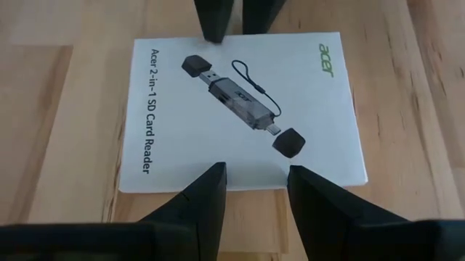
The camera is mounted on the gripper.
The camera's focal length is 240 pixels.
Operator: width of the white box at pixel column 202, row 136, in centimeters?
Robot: 10.7 centimeters
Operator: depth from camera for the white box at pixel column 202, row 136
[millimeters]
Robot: 109 millimeters
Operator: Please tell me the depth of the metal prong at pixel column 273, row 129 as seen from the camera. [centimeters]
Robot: 10.9 centimeters
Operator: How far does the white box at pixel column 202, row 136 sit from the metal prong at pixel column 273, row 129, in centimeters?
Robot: 3.3 centimeters
